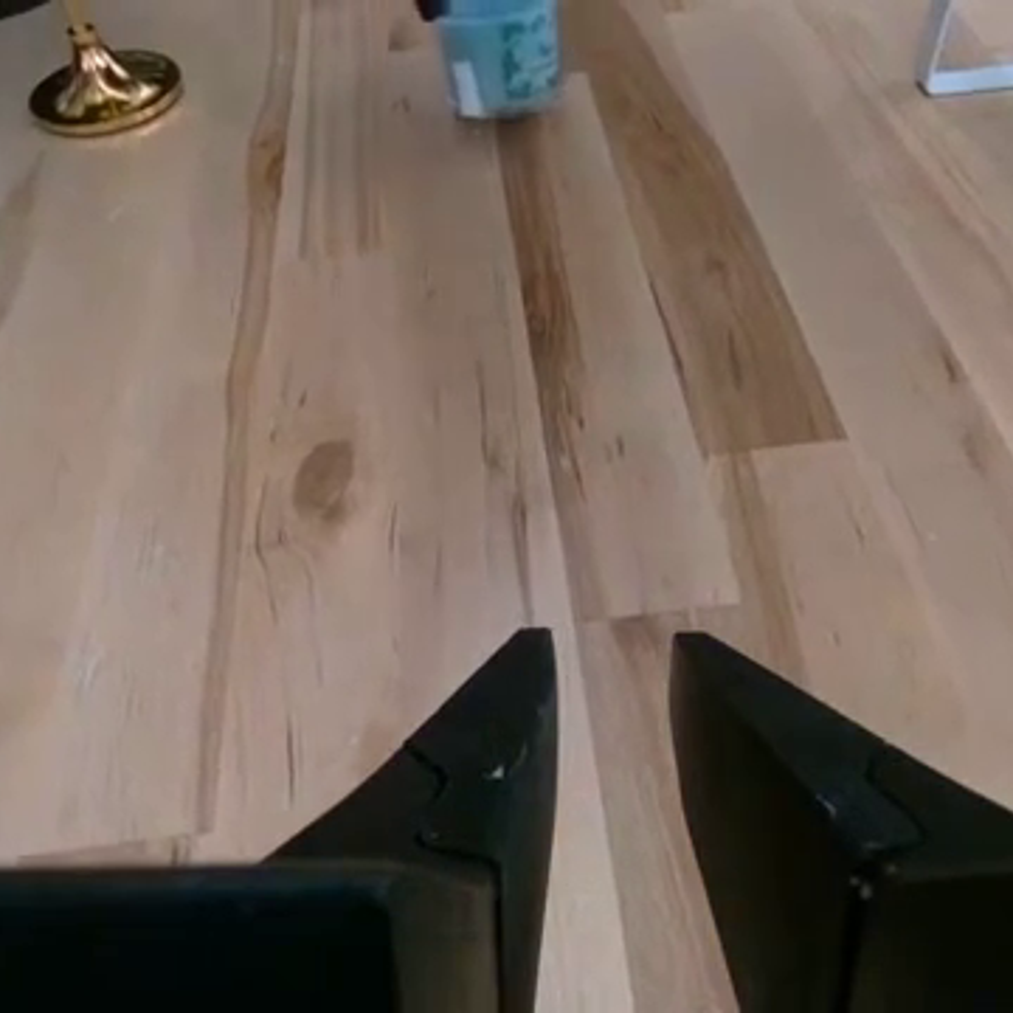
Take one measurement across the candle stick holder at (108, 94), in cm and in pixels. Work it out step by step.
Physical span ≈ 4.9 cm
Edge pixels: (67, 66), (174, 103)
Span in the image = √((174 − 67)² + (103 − 66)²) = 113 px
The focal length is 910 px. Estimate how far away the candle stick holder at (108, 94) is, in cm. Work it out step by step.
Depth = focal length × physical span ÷ span in the image = 910 × 4.9 ÷ 113 = 39.5 cm
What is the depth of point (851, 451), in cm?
26.7
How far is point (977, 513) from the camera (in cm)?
25.1
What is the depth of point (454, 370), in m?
0.297
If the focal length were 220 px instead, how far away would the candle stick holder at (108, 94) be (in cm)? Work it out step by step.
Depth = focal length × physical span ÷ span in the image = 220 × 4.9 ÷ 113 = 9.5 cm
